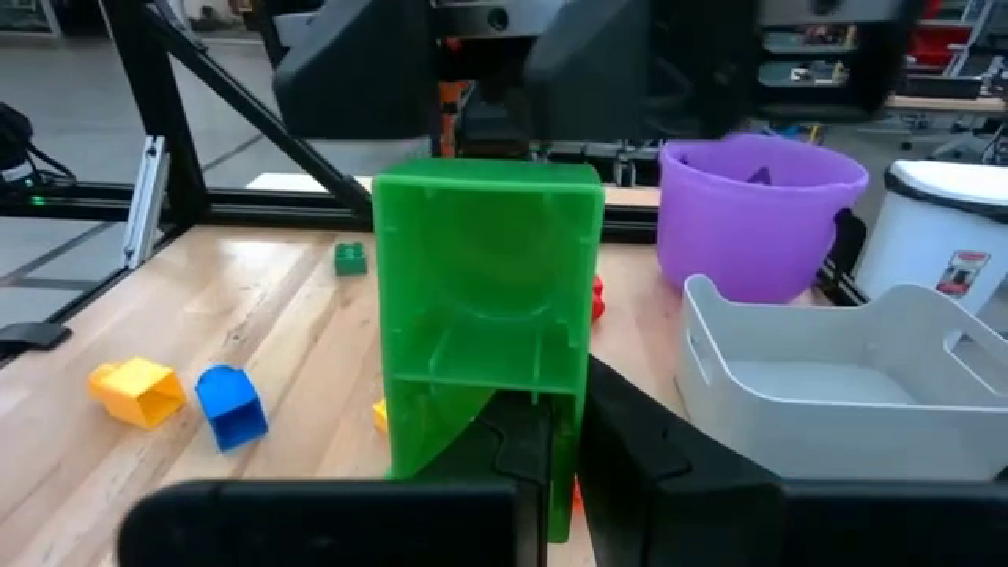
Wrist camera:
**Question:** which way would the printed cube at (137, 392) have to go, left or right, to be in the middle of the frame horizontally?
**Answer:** Right

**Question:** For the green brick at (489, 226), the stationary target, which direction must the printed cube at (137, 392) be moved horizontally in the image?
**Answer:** Right

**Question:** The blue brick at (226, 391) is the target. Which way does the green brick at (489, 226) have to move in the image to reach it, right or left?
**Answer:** Left

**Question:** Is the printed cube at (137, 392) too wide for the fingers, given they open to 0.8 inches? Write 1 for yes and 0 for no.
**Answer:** 1

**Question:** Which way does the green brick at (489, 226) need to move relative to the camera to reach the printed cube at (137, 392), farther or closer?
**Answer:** Farther

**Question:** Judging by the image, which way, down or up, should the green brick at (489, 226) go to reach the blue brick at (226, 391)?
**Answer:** Down

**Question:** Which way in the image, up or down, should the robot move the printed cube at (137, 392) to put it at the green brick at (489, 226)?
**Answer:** Up

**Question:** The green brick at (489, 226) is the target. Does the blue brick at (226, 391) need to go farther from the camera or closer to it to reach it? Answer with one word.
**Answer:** Closer

